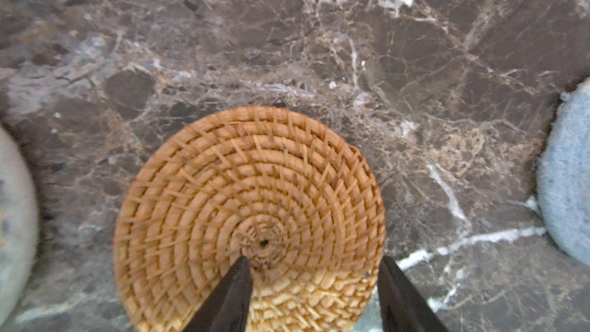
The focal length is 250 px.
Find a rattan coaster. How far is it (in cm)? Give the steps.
Pixel: (249, 207)
Edges: (116, 228), (385, 228)
Size in the image = 385 - 116 = 269 px
True size ≈ 10.4 cm
Depth = focal length * true size / size in the image = 250 * 10.4 / 269 = 9.7 cm
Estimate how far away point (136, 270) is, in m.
0.092
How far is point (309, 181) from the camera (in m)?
0.097
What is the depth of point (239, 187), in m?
0.095
